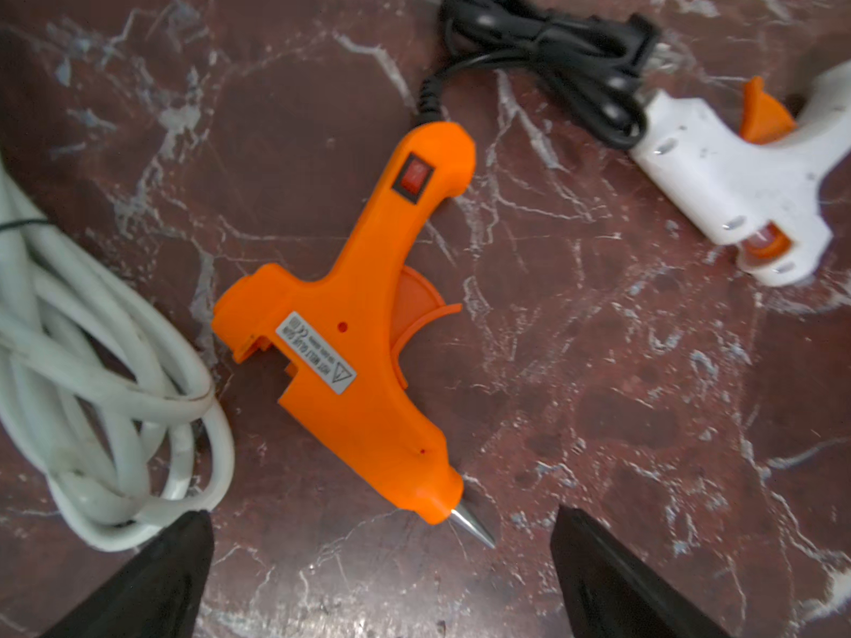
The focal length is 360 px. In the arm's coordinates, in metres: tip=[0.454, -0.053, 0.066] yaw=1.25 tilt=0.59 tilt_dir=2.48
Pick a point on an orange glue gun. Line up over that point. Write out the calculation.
Orange glue gun: at (357, 345)
Where the gripper would land: (364, 485)
Error right in the image ≈ -0.003 m
Error up in the image ≈ 0.044 m
Image right, in the arm's axes = (cos(yaw), sin(yaw)) = (cos(1.25), sin(1.25)) = (0.315, 0.949)
Image up, in the arm's axes = (-sin(yaw), cos(yaw)) = (-0.949, 0.315)
Move = error right × image right + error up × image up = -0.003 × (0.315, 0.949) + 0.044 × (-0.949, 0.315) = (-0.043, 0.011) m
Target = tip + move = (0.454, -0.053) + (-0.043, 0.011) = (0.411, -0.042) m
Distance to move = √((-0.043)² + 0.011²) = 0.044 m
Lined up before moving (within 0.02 m)? 0.044 ≥ 0.02, so no
